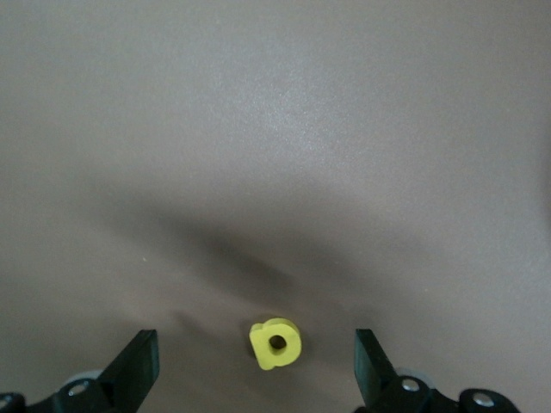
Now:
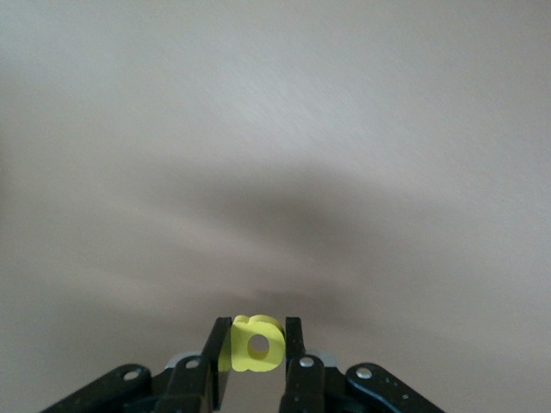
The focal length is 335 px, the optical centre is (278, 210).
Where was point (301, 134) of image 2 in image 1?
[208, 23]
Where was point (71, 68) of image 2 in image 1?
out of view
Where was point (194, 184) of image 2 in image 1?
[66, 61]
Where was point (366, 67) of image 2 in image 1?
out of view
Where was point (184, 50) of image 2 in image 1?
out of view
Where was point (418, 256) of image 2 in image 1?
[326, 201]
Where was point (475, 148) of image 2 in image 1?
[409, 80]
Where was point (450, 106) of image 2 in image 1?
[387, 24]
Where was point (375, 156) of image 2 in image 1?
[292, 67]
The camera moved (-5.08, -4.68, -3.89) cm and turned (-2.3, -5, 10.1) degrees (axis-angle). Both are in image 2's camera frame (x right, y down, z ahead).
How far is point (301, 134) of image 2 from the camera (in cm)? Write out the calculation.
Same point in image 1: (208, 23)
Lens distortion: small
Corrected for the turn = (208, 23) rotated by (2.3, 5, -10.1) degrees = (204, 22)
Parallax in y = 22 - 134 = -112 px
Pixels from centre = 22 - 210 = -188 px
Depth = (focal length · move down - pixels from centre · move ahead) / parallax = (335 · (-4.68) - (-188) · (-3.89)) / (-112) = (-1567.8 - 731.32) / (-112) = -2299.12 / (-112) = 20.5 cm
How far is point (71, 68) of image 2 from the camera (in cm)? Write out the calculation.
Same point in image 1: out of view, so can't triangulate
Depth by eye ≈ 20.3 cm
